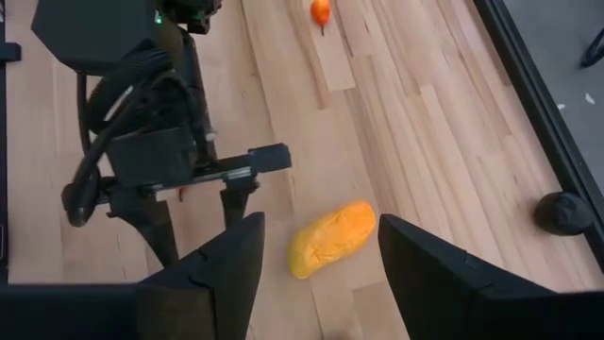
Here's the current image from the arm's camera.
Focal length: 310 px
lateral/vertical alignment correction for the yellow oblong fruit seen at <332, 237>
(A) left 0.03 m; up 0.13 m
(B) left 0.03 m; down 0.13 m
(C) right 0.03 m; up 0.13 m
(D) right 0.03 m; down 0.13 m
D
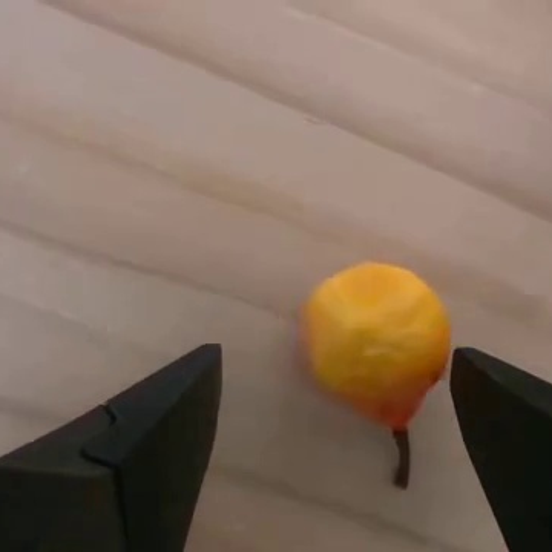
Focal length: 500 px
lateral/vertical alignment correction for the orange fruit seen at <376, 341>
right 0.00 m; up 0.01 m
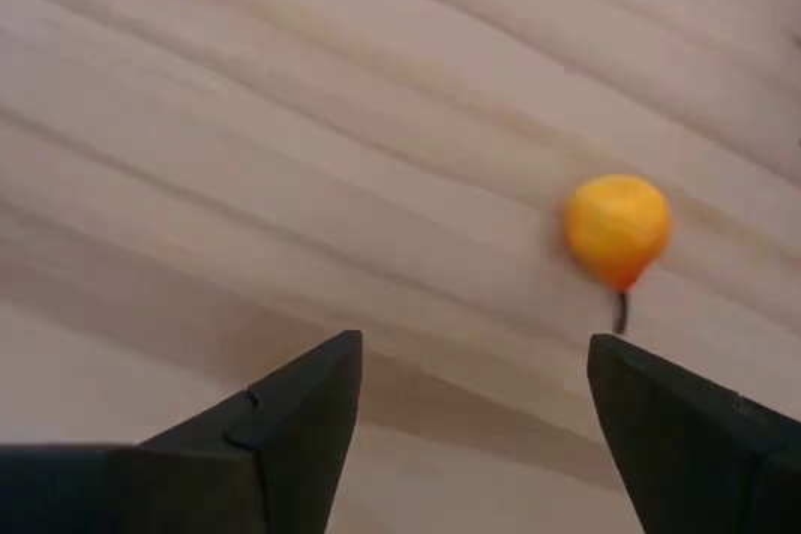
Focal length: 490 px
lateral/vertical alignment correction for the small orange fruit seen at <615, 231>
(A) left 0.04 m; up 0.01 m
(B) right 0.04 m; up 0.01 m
B
